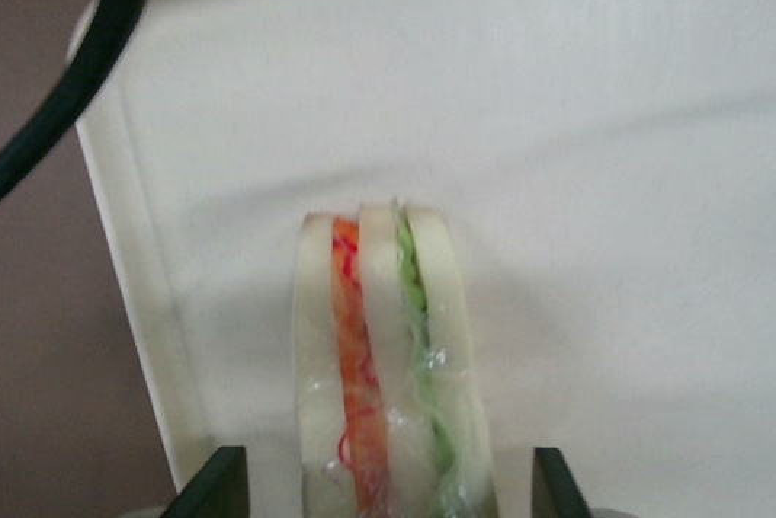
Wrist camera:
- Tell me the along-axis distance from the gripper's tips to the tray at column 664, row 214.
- About 1.3 inches
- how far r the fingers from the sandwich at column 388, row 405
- About 0.9 inches
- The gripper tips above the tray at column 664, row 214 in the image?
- No
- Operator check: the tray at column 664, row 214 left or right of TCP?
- Right
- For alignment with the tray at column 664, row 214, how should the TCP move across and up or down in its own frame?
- Right 3.5 inches, up 2.7 inches
